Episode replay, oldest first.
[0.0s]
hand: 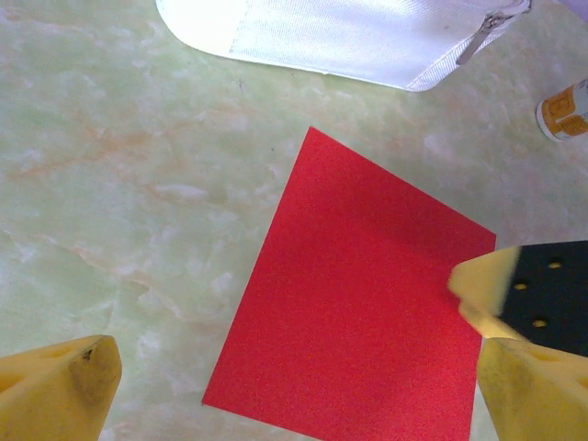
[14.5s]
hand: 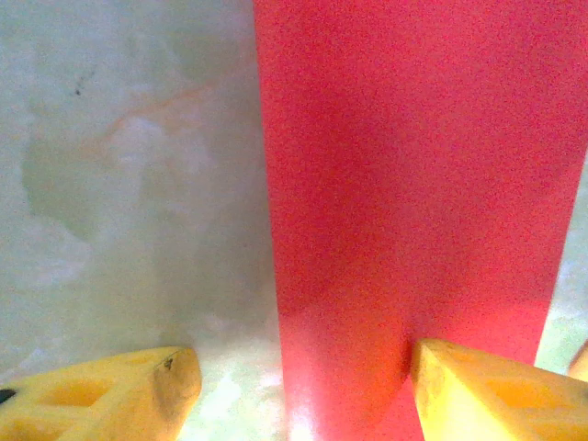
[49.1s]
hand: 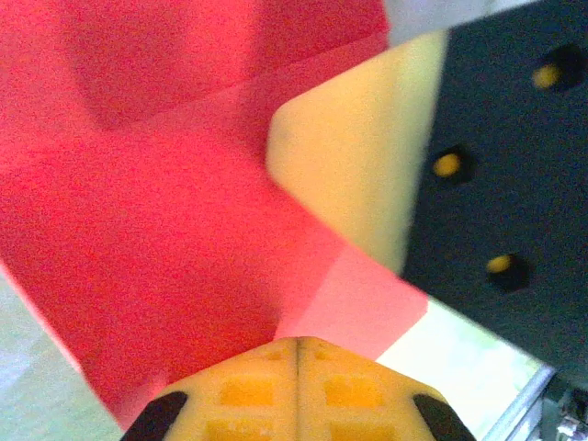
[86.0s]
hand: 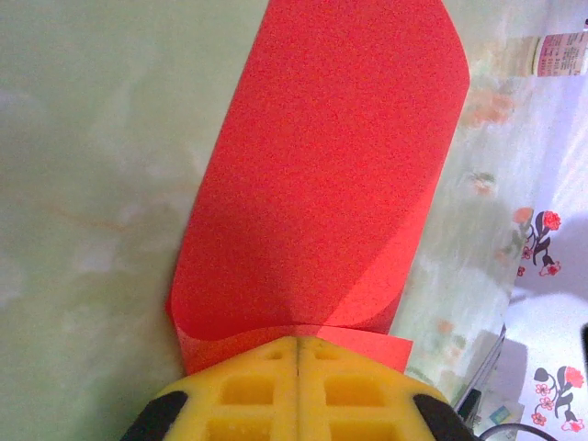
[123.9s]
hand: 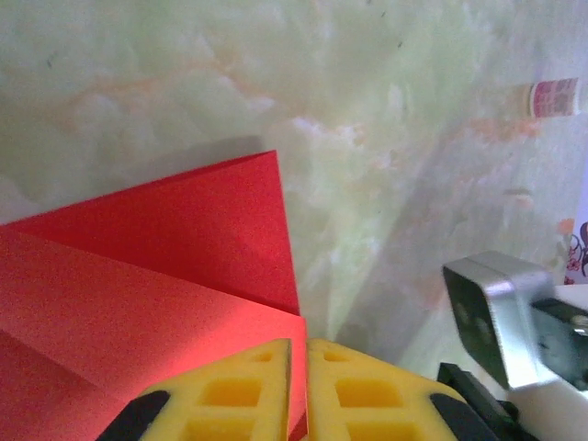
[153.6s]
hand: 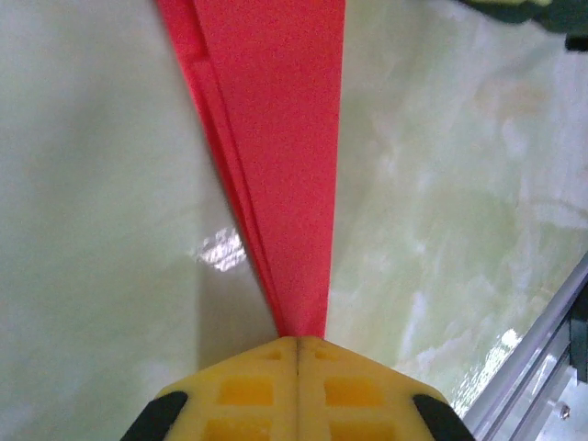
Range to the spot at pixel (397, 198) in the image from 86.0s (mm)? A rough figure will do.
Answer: 116
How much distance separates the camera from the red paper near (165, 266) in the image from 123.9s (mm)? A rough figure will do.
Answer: 94
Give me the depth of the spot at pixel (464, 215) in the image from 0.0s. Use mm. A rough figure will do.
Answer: 313
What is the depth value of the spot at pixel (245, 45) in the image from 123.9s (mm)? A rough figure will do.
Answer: 107
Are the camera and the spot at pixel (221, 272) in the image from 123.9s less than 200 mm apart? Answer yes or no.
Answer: Yes
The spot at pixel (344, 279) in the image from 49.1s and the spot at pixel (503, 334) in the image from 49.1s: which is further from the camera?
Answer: spot at pixel (344, 279) in the image from 49.1s
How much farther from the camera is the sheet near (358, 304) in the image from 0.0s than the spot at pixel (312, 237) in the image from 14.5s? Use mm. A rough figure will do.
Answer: 172
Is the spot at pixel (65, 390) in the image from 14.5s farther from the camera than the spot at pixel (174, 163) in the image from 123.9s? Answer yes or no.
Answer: No
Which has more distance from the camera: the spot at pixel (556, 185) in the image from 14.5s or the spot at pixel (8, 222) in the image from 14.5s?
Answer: spot at pixel (556, 185) in the image from 14.5s
